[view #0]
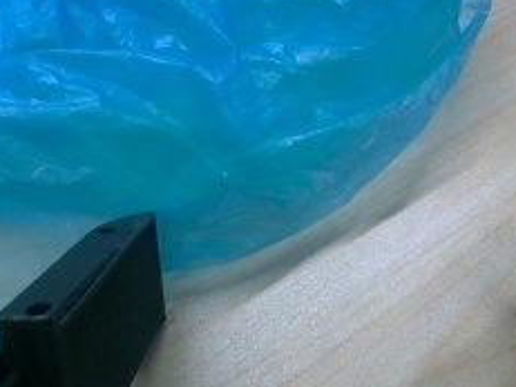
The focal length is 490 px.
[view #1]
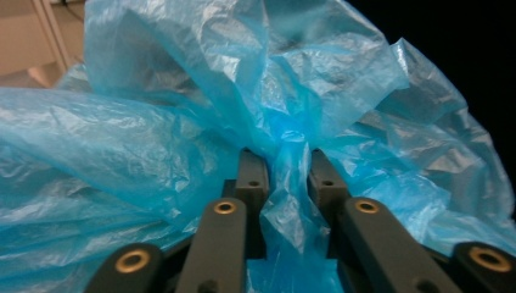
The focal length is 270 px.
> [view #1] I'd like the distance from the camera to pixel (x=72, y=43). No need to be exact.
About 1.34 m
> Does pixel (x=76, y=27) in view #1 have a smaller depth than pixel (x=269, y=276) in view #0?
Nope
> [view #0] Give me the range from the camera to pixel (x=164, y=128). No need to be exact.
About 0.09 m
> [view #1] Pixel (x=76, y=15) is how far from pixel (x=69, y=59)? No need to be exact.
About 0.22 m
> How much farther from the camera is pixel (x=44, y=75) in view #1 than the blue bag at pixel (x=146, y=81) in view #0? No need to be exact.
1.46 m
